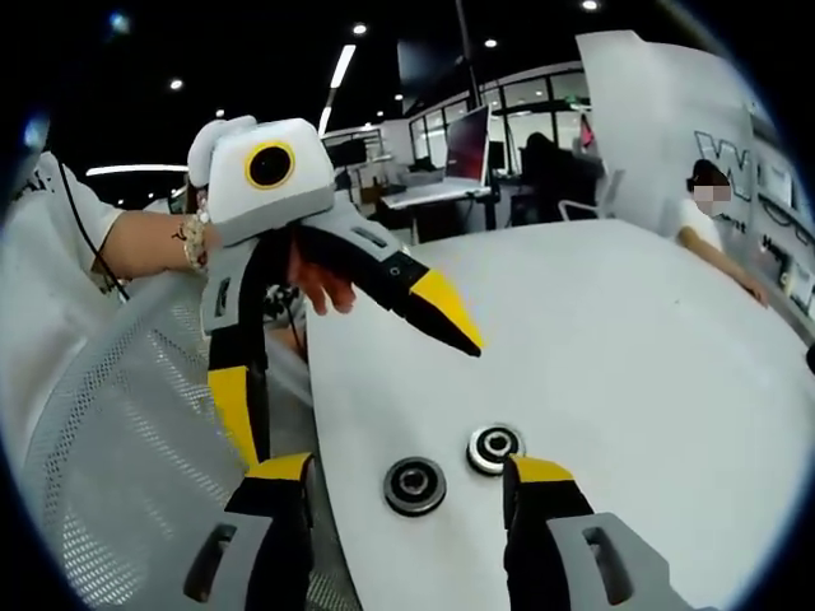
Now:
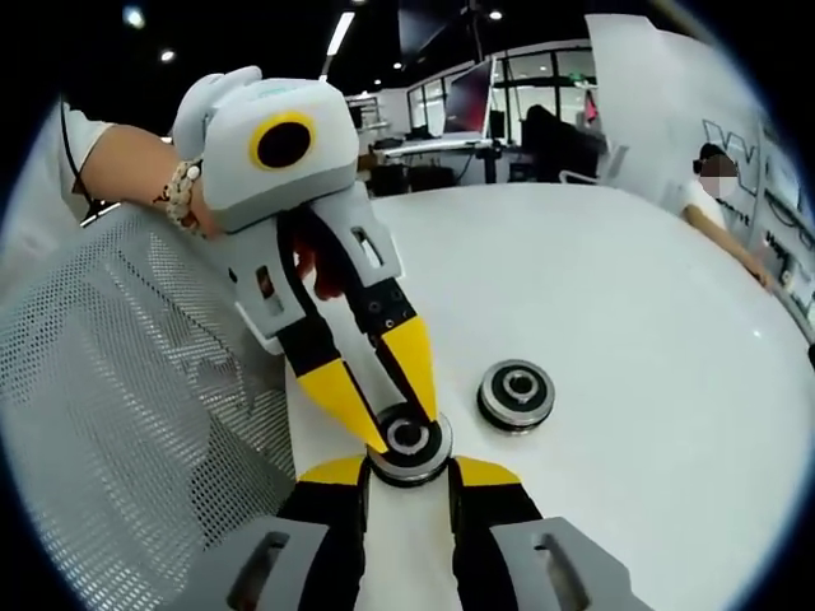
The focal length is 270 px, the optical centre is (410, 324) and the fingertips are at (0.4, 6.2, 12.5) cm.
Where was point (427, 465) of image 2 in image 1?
[428, 500]
